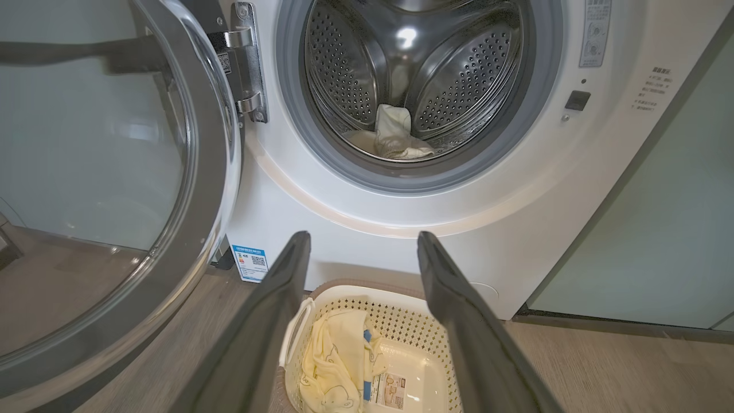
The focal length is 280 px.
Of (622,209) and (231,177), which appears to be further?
(622,209)

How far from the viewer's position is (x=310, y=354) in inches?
18.41

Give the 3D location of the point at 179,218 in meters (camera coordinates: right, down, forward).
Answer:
(-0.190, 0.018, 0.287)

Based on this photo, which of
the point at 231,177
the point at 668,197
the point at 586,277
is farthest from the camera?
the point at 586,277

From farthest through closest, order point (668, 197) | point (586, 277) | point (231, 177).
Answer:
point (586, 277)
point (668, 197)
point (231, 177)

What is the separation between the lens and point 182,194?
0.291m

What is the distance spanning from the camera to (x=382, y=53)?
64.3cm

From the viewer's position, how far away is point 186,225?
10.96 inches

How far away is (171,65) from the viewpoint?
22.0 cm

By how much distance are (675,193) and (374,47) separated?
0.595 m

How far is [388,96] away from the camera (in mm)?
696

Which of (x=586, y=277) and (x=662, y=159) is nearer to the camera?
(x=662, y=159)

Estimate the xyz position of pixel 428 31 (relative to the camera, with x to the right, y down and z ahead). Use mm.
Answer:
(136, -366, 597)

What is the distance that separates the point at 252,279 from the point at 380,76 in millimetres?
559

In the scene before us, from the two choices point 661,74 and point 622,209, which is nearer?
point 661,74

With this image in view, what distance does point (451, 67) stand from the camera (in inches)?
24.69

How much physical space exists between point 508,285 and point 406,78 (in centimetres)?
49.9

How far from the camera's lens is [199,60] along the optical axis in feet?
0.662

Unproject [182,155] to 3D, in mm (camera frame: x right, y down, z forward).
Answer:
(-185, -47, 282)

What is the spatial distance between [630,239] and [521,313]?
28.0 cm

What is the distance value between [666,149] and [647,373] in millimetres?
534

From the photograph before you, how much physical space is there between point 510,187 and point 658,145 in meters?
0.175

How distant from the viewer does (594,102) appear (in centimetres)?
31.8
